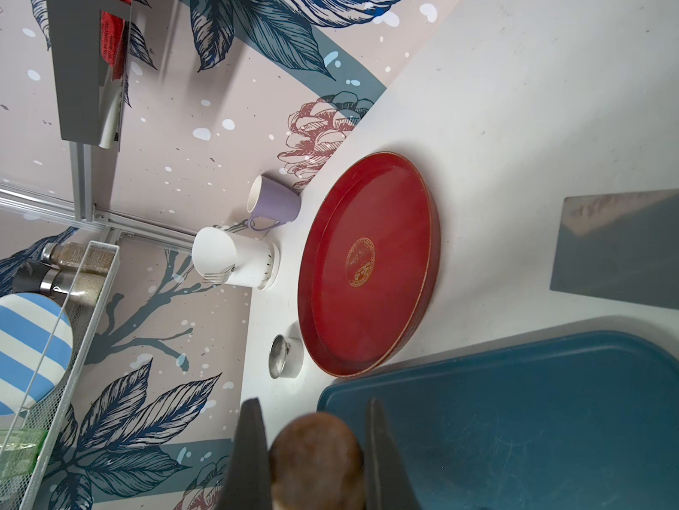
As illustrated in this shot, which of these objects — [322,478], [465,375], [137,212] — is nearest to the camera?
[322,478]

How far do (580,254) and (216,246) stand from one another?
0.666 metres

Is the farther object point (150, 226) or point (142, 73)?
point (150, 226)

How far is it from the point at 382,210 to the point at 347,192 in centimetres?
11.1

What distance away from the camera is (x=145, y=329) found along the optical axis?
0.717 meters

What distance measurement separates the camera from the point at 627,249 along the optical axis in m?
0.193

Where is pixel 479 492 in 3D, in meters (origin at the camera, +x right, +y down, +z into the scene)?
(0.112, 0.175, 0.229)

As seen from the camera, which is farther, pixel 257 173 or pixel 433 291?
pixel 257 173

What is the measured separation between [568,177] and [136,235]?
0.898 metres

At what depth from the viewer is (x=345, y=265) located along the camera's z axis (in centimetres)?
46.5

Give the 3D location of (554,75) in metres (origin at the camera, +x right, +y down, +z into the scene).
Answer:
(0.199, -0.154, 0.260)

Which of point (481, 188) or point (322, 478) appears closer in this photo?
point (322, 478)

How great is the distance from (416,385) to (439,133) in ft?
0.929

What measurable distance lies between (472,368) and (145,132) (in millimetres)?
675

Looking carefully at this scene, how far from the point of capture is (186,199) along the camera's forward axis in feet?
2.412

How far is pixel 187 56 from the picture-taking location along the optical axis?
0.470m

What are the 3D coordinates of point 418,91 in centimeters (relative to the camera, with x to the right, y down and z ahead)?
(11.7, -22.3, 41.9)

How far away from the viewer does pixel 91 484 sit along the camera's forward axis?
22.60 inches

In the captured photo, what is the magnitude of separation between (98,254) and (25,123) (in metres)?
0.248

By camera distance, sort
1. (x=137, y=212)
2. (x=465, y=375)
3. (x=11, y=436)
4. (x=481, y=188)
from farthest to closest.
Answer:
1. (x=137, y=212)
2. (x=11, y=436)
3. (x=481, y=188)
4. (x=465, y=375)

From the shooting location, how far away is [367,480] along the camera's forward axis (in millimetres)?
68

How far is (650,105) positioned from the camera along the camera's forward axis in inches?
7.84

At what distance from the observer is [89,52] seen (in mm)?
291
